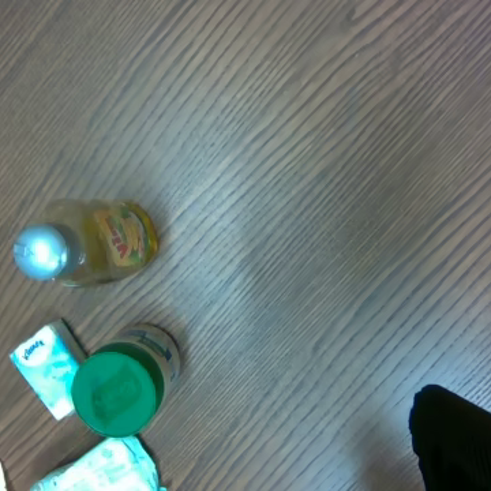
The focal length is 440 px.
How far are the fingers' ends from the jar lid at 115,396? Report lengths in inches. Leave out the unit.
9.9
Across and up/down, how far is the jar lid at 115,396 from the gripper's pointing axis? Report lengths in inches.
2.5 to the left, 6.5 down
